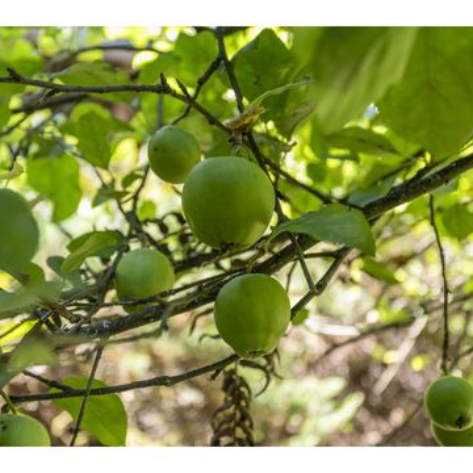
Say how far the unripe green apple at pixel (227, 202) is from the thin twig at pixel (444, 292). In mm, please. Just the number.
306

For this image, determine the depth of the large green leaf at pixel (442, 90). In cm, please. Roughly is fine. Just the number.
43

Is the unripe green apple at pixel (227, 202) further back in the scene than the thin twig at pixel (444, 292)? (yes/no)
no

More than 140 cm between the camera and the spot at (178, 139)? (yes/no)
no

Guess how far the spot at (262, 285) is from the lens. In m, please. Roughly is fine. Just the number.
0.60

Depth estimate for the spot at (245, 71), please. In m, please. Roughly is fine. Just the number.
0.71

